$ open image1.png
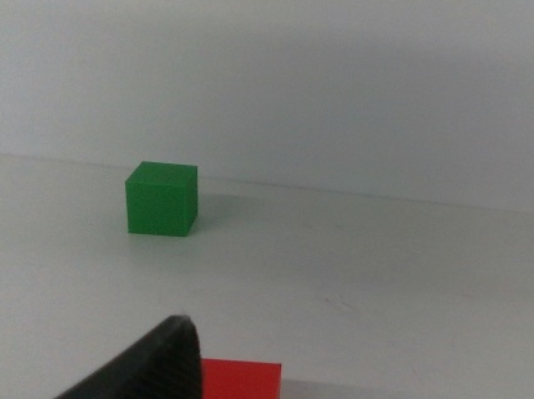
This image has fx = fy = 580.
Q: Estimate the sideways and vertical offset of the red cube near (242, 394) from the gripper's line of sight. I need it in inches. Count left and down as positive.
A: +2.3, +4.7
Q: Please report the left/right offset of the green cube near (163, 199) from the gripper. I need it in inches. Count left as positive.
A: +6.8
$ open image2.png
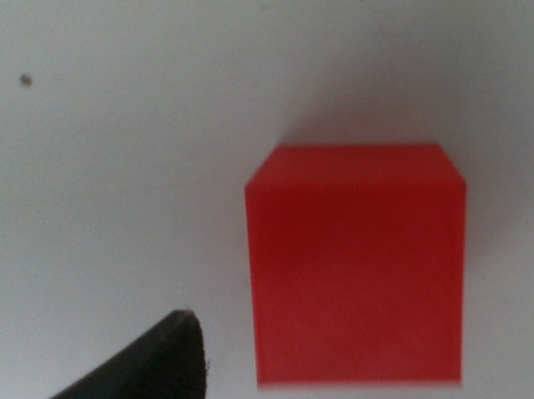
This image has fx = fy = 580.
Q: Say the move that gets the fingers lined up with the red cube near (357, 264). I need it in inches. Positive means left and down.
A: +0.2, -0.3
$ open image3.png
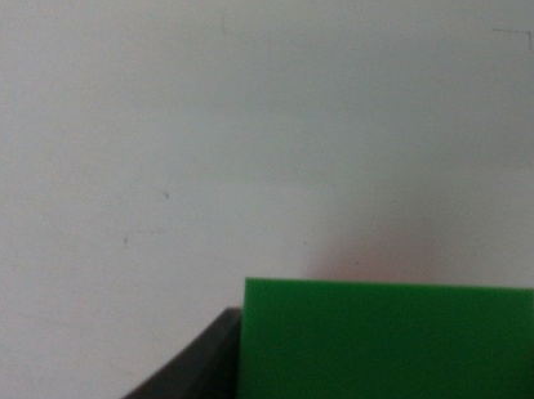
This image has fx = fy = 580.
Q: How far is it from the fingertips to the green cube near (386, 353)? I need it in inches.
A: 0.5
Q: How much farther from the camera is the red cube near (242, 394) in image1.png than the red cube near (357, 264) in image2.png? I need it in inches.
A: 5.8
